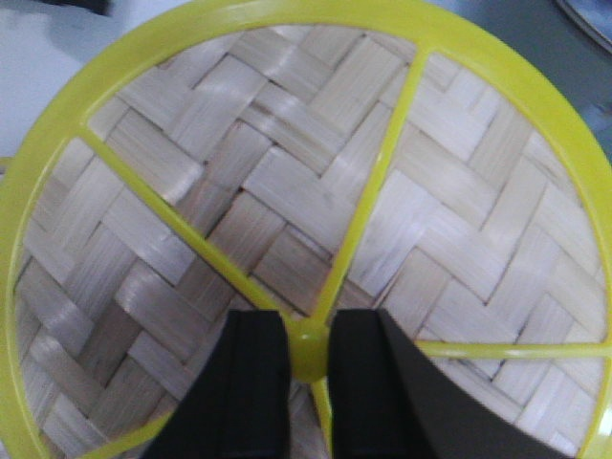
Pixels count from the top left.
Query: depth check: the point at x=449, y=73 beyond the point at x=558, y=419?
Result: yep
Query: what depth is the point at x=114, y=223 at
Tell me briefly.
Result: Close to 145 mm.
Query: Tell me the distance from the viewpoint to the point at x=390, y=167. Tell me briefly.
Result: It's about 148 mm away.
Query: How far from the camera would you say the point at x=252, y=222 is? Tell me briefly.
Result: Maybe 141 mm.
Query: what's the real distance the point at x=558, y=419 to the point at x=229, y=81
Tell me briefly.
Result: Approximately 146 mm.
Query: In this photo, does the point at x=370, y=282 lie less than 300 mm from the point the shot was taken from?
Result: yep
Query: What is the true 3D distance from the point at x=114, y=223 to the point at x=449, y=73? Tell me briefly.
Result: ~123 mm
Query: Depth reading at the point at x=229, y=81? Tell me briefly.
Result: 159 mm or so.
